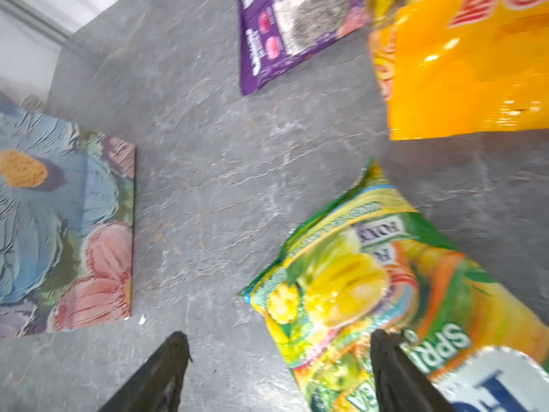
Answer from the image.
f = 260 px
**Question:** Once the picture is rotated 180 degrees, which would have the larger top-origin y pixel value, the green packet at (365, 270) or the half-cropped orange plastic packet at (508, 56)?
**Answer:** the half-cropped orange plastic packet

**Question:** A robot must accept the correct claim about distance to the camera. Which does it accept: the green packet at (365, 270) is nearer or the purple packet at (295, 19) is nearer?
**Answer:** the green packet is nearer

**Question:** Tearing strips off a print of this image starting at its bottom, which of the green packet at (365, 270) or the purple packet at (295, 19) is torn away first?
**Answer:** the green packet

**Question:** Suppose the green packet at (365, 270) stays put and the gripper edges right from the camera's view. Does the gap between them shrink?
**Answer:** yes

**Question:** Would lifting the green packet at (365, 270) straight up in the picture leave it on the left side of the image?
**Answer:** no

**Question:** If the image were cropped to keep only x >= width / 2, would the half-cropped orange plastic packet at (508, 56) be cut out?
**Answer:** no

